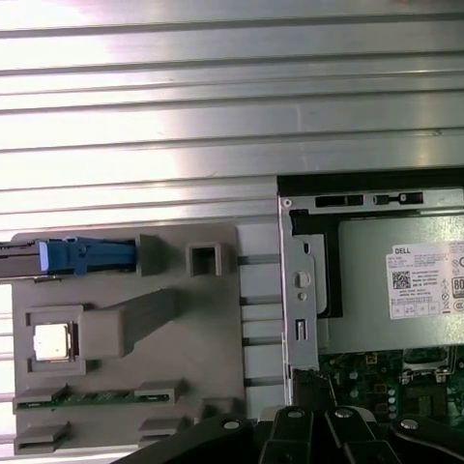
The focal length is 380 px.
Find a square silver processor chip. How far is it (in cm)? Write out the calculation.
Position in the image: (51, 337)
Endpoints: (50, 323), (53, 360)
Size in pixels = √((53 − 50)² + (360 − 323)²) = 37 px
Physical size ≈ 3.4 cm
Depth = focal length × physical size / size in pixels = 380 × 3.4 / 37 = 34.9 cm
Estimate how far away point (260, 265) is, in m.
0.375
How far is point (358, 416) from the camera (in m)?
0.112
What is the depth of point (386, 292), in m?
0.220
